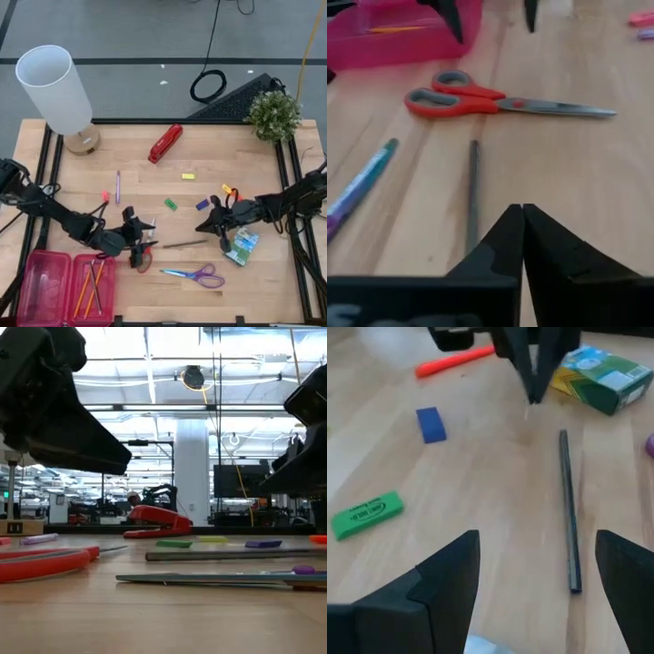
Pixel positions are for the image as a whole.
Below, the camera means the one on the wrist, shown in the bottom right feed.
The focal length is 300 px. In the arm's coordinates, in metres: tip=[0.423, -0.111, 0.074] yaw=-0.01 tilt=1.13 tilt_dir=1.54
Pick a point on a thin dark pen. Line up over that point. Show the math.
Thin dark pen: at (568, 509)
Going straight down, the gripper lands at: (524, 624)
Offset right in the image: about 0.034 m
Offset up in the image: about 0.083 m
Image right, in the arm's axes = (cos(yaw), sin(yaw)) = (cos(-0.01), sin(-0.01)) = (1.000, -0.010)
Image up, in the arm's axes = (-sin(yaw), cos(yaw)) = (0.010, 1.000)
Move = offset right * image right + offset up * image up = 0.034 * (1.000, -0.010) + 0.083 * (0.010, 1.000) = (0.035, 0.083) m
Target = tip + move = (0.423, -0.111) + (0.035, 0.083) = (0.458, -0.028) m
Length of the move = sqrt(0.035^2 + 0.083^2) = 0.090 m
Lined up already (within 0.02 m)? 0.090 >= 0.02, so no
